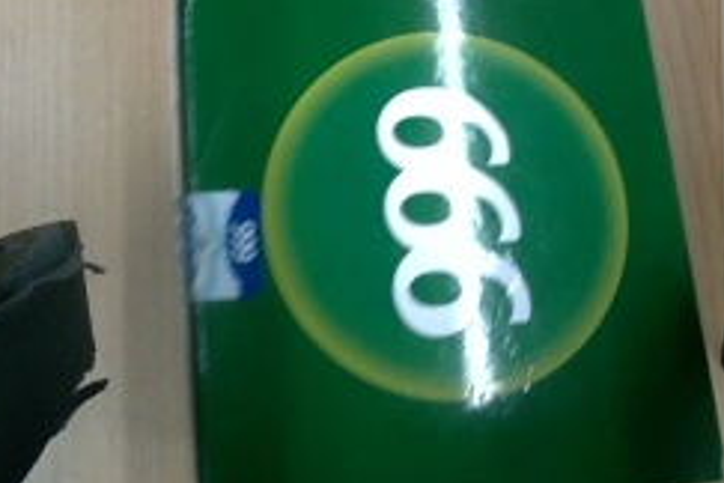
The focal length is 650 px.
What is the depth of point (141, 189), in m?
0.166
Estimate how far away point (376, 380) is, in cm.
9.0
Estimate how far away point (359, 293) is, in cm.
9.2
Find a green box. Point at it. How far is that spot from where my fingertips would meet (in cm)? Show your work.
Where the fingertips would meet: at (404, 243), depth ≈ 11.2 cm
Green box: at (448, 350), depth ≈ 9.1 cm
Forward = object depth − fingertip depth = 9.1 − 11.2 = -2.1 cm
Right of the fingertips ≈ 0.5 cm
Down from the fingertips ≈ 1.4 cm
Distance = √(forward² + right² + down²) = √((-2.1)² + 0.5² + 1.4²) = 2.6 cm
